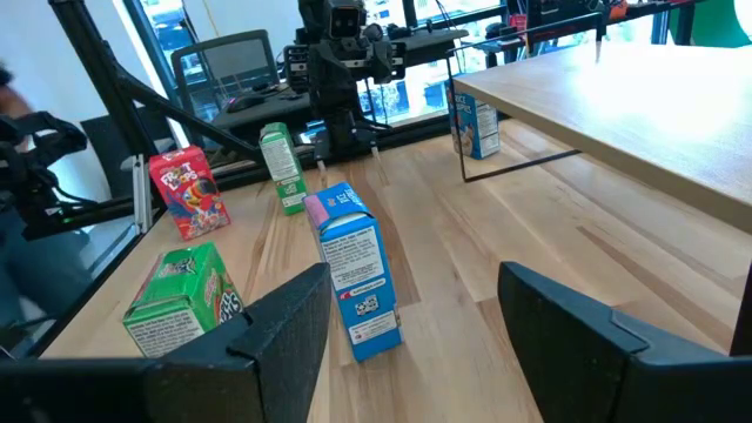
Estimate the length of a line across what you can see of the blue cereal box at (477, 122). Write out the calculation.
True span: about 7.1 cm
Edge pixels: (450, 126), (497, 120)
Apparent span = sqrt((497 - 450)^2 + (126 - 120)^2) = 47 px
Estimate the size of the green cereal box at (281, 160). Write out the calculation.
True span: about 13.6 cm
Edge pixels: (269, 124), (298, 210)
Apparent span = sqrt((298 - 269)^2 + (210 - 124)^2) = 91 px
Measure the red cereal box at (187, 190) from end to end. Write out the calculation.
True span: about 12.9 cm
Edge pixels: (171, 151), (205, 231)
Apparent span = sqrt((205 - 171)^2 + (231 - 151)^2) = 87 px
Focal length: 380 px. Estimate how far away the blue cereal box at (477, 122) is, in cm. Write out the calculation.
Depth = focal length * true span / apparent span = 380 * 7.1 / 47 = 57.4 cm
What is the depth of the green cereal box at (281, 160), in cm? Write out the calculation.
Depth = focal length * true span / apparent span = 380 * 13.6 / 91 = 56.8 cm
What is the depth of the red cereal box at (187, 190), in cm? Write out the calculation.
Depth = focal length * true span / apparent span = 380 * 12.9 / 87 = 56.3 cm
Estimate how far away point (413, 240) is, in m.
0.447
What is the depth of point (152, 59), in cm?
336.9
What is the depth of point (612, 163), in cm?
21.5
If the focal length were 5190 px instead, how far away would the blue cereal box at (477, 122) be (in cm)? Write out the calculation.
Depth = focal length * true span / apparent span = 5190 * 7.1 / 47 = 784.0 cm
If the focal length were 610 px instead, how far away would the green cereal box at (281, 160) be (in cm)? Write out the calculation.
Depth = focal length * true span / apparent span = 610 * 13.6 / 91 = 91.2 cm
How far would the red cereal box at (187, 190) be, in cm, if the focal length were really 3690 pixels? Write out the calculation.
Depth = focal length * true span / apparent span = 3690 * 12.9 / 87 = 547.1 cm
